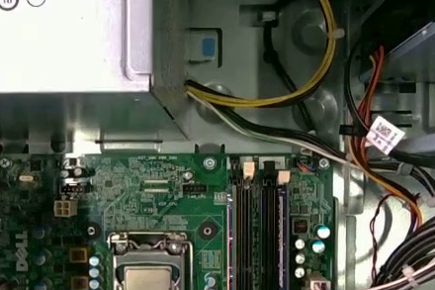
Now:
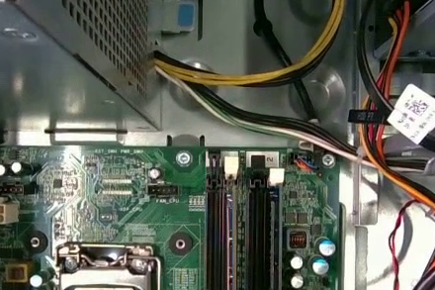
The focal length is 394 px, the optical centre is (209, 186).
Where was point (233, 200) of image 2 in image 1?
[249, 195]
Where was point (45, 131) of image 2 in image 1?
[96, 141]
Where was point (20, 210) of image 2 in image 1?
[78, 205]
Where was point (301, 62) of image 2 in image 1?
[302, 89]
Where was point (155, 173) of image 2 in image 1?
[189, 175]
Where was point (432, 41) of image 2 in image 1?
[405, 69]
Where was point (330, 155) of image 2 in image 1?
[325, 159]
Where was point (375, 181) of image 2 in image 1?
[361, 179]
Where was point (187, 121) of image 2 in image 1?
[209, 131]
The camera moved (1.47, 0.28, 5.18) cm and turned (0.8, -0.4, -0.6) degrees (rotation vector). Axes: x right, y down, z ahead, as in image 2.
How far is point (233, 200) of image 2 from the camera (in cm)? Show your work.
Match in image 1: (249, 195)
Lens distortion: small
With the camera's turn undone = (249, 195) rotated by (-0.8, 0.4, 0.6) degrees = (252, 201)
Shift in x = 252 - 233 = 19 px
Pixels from centre = 252 - 209 = 43 px
Depth = (focal length * move right - pixels from centre * move ahead) / shift = (394 * 1.47 - 43 * 5.18) / 19 = (579.18 - 222.74) / 19 = 356.44 / 19 = 18.8 cm
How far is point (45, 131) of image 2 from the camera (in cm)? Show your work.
Match in image 1: (96, 141)
Lens distortion: small
With the camera's turn undone = (96, 141) rotated by (-0.8, 0.4, 0.6) degrees = (100, 145)
Shift in x = 100 - 45 = 55 px
Pixels from centre = 100 - 209 = -109 px
Depth = (focal length * move right - pixels from centre * move ahead) / shift = (394 * 1.47 - (-109) * 5.18) / 55 = (579.18 - (-564.62)) / 55 = 1143.8 / 55 = 20.8 cm
